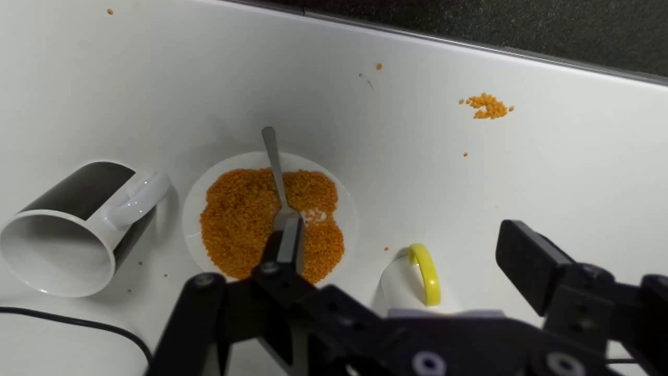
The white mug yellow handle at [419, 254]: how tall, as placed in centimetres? 8.4 cm.
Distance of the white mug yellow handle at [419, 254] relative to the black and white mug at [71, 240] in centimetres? 34.8 cm.
